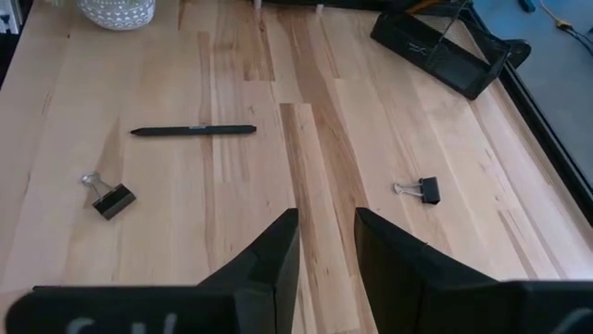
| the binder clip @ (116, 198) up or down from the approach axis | down |
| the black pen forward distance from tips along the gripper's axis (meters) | 0.247 |
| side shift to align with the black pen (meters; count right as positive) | -0.133 |
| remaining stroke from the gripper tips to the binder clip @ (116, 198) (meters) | 0.164 |
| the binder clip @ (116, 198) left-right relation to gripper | left |
